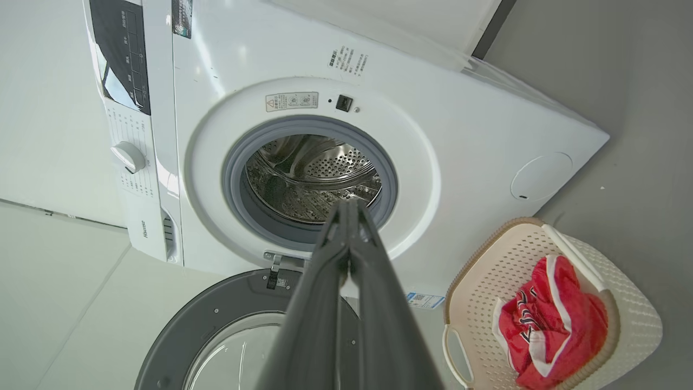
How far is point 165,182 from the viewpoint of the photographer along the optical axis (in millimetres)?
492

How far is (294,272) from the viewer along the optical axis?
24.73 inches

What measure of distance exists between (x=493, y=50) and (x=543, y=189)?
0.577m

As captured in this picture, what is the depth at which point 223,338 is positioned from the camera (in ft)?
1.733

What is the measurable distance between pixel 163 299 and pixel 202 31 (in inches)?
50.28

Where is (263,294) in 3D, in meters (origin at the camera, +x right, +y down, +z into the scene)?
(-0.178, 0.223, 0.585)

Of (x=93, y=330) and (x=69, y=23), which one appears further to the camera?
(x=93, y=330)

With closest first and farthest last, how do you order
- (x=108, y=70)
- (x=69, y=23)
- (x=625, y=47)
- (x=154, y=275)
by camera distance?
(x=108, y=70) → (x=625, y=47) → (x=69, y=23) → (x=154, y=275)

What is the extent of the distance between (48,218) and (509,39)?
6.943ft

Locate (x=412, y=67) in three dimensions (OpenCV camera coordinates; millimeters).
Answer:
(92, -171, 363)

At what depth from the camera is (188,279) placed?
1.269 m

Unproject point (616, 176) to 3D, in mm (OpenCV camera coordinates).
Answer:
(476, -29, 448)

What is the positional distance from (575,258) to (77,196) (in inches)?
69.98

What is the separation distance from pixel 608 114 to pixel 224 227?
80.3cm

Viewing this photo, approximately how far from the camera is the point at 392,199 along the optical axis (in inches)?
21.07

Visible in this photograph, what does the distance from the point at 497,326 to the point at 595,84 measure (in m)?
0.534

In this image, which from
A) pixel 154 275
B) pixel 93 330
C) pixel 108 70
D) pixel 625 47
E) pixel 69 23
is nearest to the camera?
pixel 108 70

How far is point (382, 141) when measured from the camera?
458 mm

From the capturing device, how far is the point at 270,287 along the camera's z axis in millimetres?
597

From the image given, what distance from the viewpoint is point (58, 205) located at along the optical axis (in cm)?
124.2

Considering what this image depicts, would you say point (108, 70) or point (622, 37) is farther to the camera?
point (622, 37)

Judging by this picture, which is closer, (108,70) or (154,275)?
(108,70)

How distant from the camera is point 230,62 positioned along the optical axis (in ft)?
1.175
